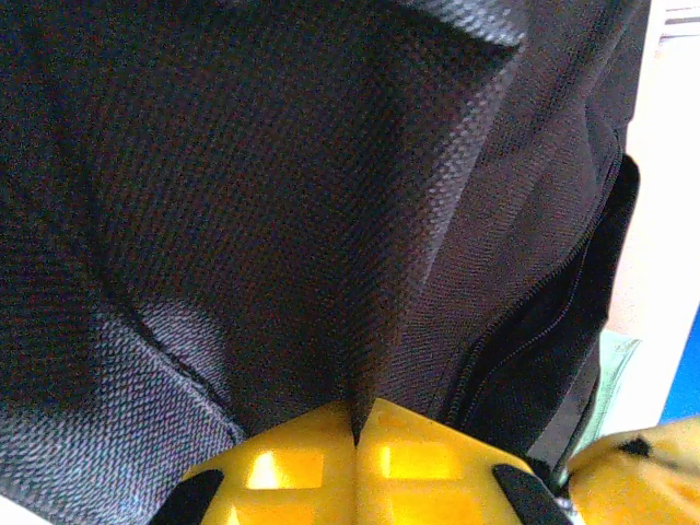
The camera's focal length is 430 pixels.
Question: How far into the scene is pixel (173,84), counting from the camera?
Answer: About 73mm from the camera.

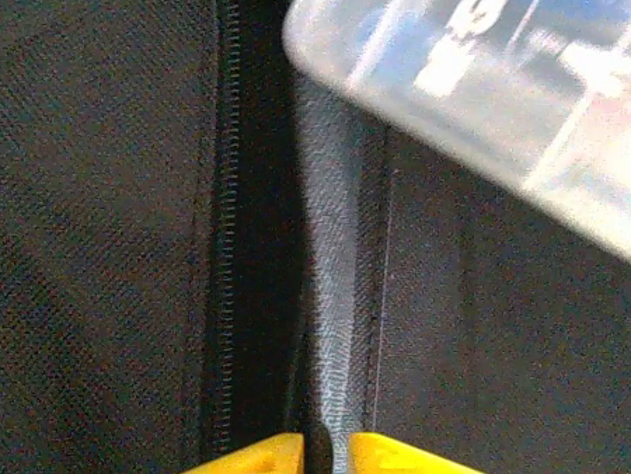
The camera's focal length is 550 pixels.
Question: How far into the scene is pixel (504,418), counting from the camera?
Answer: About 159mm from the camera.

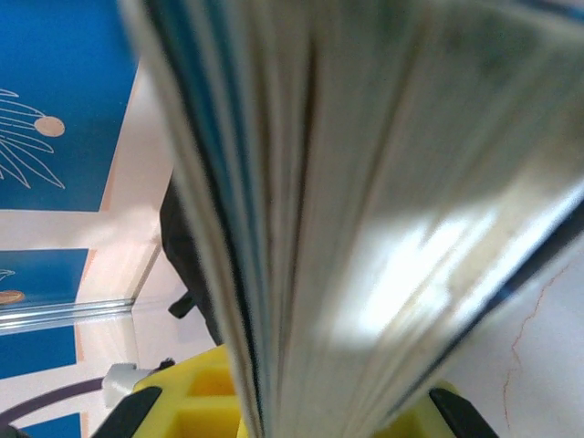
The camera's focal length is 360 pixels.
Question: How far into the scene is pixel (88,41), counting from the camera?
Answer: About 411mm from the camera.

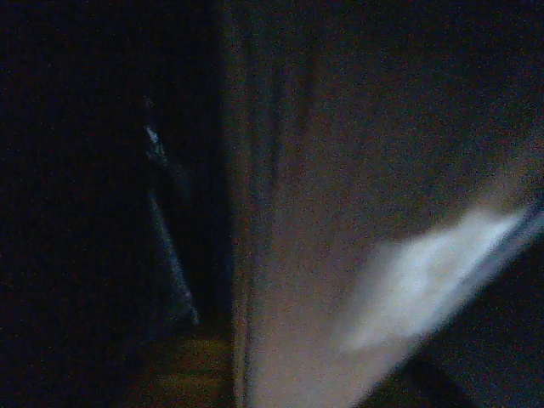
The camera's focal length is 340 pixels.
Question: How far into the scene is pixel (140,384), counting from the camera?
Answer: About 57mm from the camera.

